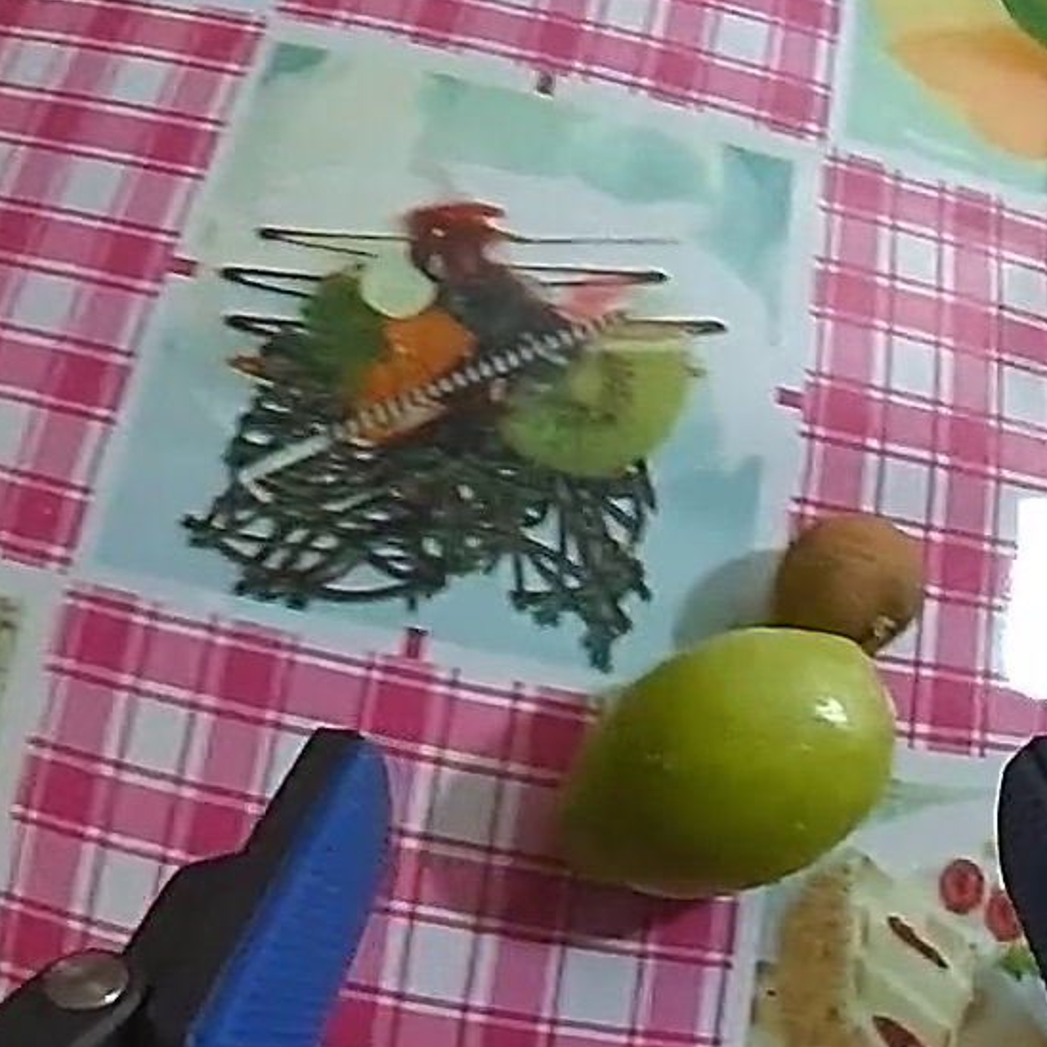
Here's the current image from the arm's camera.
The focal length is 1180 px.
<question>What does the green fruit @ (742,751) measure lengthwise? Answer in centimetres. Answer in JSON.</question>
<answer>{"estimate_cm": 5.5}</answer>
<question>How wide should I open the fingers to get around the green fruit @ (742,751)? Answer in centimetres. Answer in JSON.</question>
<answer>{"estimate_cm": 3.6}</answer>
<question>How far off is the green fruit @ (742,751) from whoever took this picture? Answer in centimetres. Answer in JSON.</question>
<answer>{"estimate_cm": 16.3}</answer>
